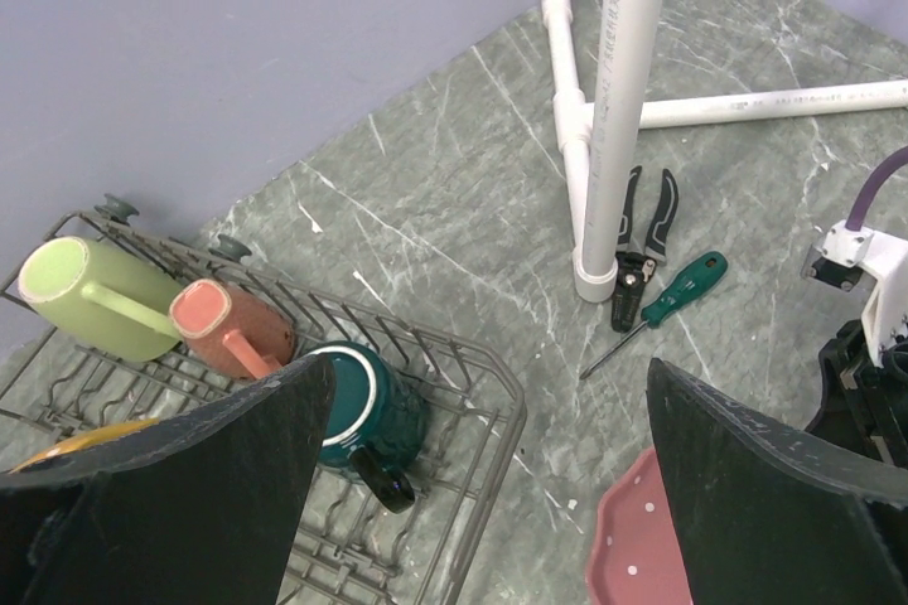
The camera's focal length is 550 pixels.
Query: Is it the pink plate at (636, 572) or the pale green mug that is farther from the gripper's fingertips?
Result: the pale green mug
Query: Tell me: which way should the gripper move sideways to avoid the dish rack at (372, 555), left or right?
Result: right
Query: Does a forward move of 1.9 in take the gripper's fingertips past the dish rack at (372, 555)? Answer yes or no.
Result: yes
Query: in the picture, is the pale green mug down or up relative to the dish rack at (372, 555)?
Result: up
